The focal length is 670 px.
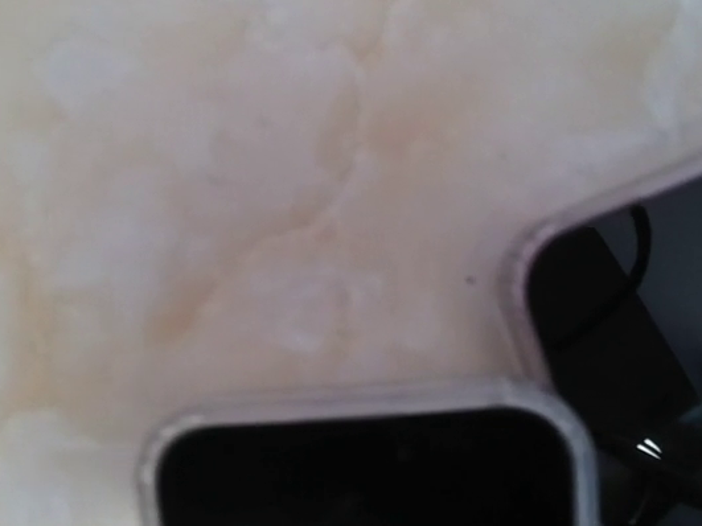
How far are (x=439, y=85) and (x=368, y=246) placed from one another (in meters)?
0.033

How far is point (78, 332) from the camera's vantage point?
0.400 feet

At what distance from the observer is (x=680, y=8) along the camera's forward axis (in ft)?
0.414

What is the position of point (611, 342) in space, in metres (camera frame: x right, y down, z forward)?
(0.047, 0.014, 0.118)

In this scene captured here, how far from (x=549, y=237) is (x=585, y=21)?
0.149ft

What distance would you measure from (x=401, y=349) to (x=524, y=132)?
0.047 metres

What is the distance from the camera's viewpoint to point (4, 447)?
0.397 ft

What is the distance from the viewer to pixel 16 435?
121 mm

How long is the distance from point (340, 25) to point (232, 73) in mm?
23

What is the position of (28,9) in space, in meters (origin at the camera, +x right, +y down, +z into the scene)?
(-0.065, -0.051, 0.122)

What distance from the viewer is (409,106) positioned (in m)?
0.124

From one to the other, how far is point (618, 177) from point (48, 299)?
11.2cm

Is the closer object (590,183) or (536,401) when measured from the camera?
(536,401)

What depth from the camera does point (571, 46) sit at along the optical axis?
0.125 metres

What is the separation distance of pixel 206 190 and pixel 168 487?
2.10 inches

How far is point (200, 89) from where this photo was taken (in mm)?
123

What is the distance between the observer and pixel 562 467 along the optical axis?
10.5 centimetres

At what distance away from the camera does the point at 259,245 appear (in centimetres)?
12.3

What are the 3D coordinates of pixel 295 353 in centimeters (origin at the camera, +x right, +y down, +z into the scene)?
(-1.0, 1.7, 12.3)
